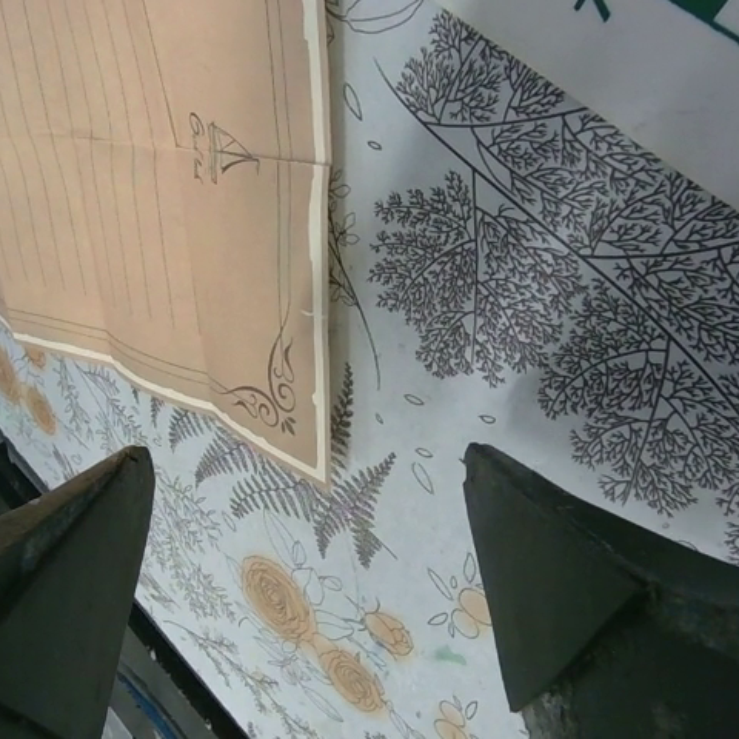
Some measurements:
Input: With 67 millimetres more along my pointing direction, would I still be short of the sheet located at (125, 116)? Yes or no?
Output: yes
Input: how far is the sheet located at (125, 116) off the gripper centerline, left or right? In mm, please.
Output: 59 to the left
